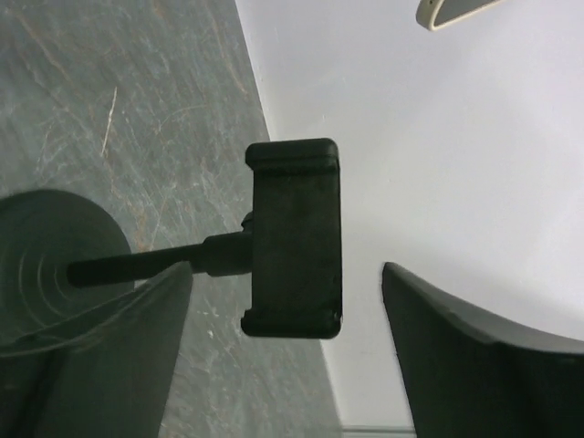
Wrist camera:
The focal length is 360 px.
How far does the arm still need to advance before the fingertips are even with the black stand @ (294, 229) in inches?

0.4 in

